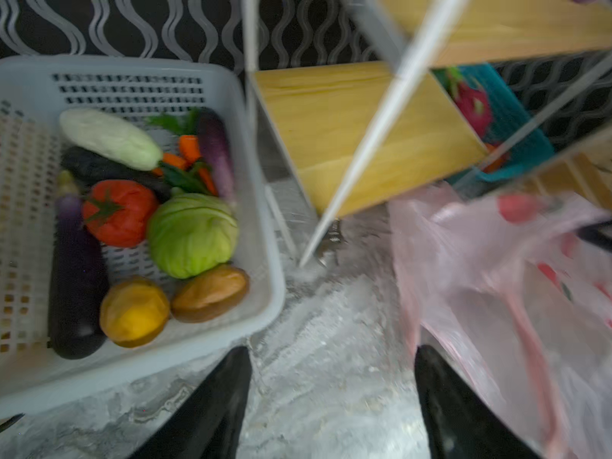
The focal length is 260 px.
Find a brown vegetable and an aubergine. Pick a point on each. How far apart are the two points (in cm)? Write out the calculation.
Brown vegetable: pixel (209, 291), depth ≈ 28.7 cm
Aubergine: pixel (75, 285), depth ≈ 27.0 cm
Gap across the image ≈ 13.3 cm
Depth gap = 28.7 - 27.0 = 1.7 cm
Total distance = √(gap across the image² + depth gap²) = √(13.3² + 1.7²) = 13.4 cm
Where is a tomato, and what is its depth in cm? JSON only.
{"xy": [118, 213], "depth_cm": 28.8}
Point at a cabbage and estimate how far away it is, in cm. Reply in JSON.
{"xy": [192, 234], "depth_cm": 28.3}
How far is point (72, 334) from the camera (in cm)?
25.1
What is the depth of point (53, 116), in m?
0.328
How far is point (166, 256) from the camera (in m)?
0.280
